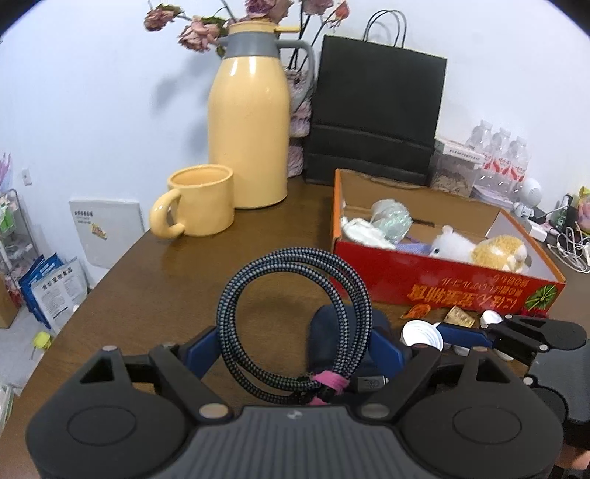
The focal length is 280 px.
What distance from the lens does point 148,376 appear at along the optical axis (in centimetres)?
8.6

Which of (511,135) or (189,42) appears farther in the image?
(511,135)

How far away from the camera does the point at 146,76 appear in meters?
0.545

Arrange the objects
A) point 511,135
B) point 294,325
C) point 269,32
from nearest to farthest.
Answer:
point 294,325 → point 269,32 → point 511,135

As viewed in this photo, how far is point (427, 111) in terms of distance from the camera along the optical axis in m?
0.432

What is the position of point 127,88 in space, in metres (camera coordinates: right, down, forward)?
(-0.495, -0.521, 0.566)

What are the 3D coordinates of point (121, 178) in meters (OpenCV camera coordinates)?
(-0.581, -0.290, 0.746)

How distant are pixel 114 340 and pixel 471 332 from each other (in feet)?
1.057

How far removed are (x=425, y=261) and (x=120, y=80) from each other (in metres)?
0.903

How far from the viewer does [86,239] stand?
925mm

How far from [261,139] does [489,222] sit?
43.8 cm

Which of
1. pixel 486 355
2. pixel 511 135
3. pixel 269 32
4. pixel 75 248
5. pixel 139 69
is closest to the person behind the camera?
pixel 486 355

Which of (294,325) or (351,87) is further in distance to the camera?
(351,87)

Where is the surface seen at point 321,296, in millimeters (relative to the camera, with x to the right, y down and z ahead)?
(28, 32, 292)

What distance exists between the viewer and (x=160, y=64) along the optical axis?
1.719 ft

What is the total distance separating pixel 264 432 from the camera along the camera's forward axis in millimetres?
52

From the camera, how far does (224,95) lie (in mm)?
337

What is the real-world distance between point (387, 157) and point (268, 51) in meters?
0.314

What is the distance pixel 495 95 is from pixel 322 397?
761 mm

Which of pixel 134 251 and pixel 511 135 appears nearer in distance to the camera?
pixel 134 251

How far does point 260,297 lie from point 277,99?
0.294 metres

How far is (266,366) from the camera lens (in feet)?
0.713

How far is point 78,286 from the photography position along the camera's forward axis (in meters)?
1.028
